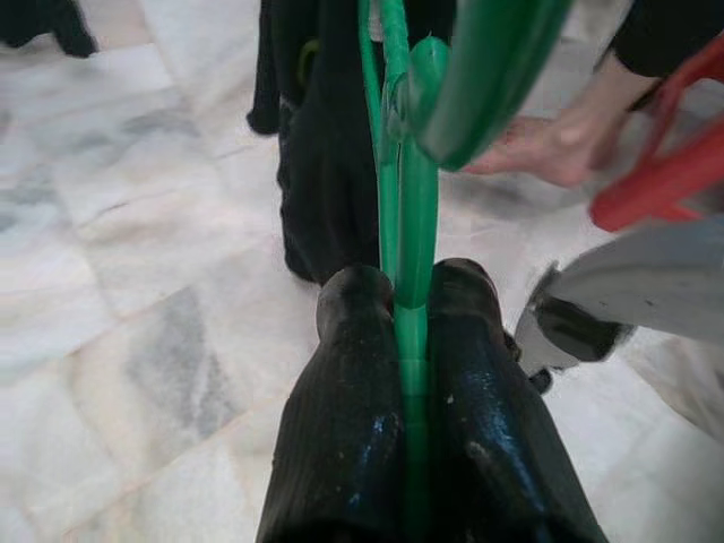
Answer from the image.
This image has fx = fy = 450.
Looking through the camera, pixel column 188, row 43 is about 90.4 cm away.
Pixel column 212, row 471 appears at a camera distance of 72.9 cm.
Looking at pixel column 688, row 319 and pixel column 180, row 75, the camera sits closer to pixel column 688, row 319.
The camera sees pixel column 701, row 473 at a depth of 80.2 cm.
